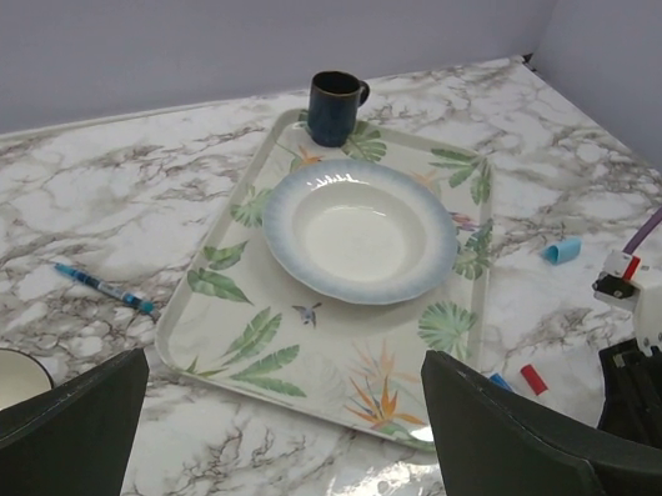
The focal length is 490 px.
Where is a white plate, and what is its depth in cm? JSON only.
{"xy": [354, 228], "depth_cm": 55.8}
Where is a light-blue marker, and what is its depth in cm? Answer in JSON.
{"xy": [143, 305], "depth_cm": 48.7}
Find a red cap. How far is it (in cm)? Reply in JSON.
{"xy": [533, 380], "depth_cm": 47.8}
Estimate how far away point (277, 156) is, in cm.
64.5
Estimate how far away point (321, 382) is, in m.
0.456
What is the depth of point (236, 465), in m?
0.409
